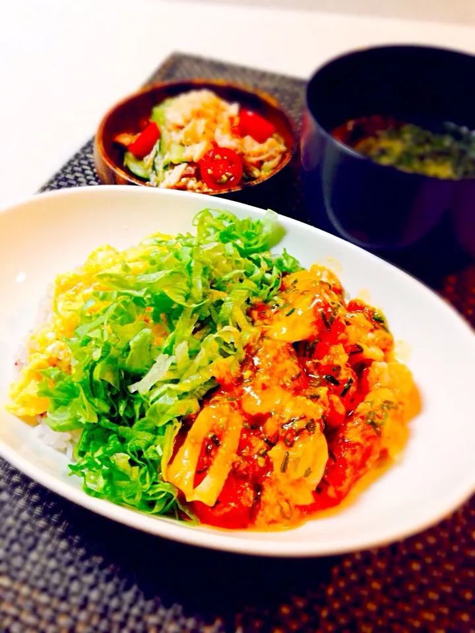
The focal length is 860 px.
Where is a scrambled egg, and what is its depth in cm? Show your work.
Location: (66, 322)
Endpoints: (10, 411), (156, 234)
Span in the image = √((156 - 10)² + (411 - 234)²) = 229 px
Physical span ≈ 10.5 cm
Depth = focal length × physical span / span in the image = 860 × 10.5 / 229 = 39.4 cm
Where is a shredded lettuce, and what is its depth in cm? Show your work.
Location: (171, 367)
Endpoints: (84, 486), (268, 211)
Span in the image = √((268 - 84)² + (486 - 211)²) = 331 px
Physical span ≈ 14.4 cm
Depth = focal length × physical span / span in the image = 860 × 14.4 / 331 = 37.4 cm
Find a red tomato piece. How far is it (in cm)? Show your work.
Location: (227, 506)
Endpoints: (204, 523), (249, 485)
Span in the image = √((249 - 204)² + (523 - 485)²) = 59 px
Physical span ≈ 2.4 cm
Depth = focal length × physical span / span in the image = 860 × 2.4 / 59 = 35.0 cm
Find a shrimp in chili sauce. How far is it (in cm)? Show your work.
Location: (296, 410)
Endpoints: (211, 523), (373, 309)
Span in the image = √((373 - 211)² + (523 - 309)²) = 268 px
Physical span ≈ 11.3 cm
Depth = focal length × physical span / span in the image = 860 × 11.3 / 268 = 36.3 cm
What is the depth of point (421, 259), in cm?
42.2
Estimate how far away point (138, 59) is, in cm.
67.7
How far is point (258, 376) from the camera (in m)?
0.363
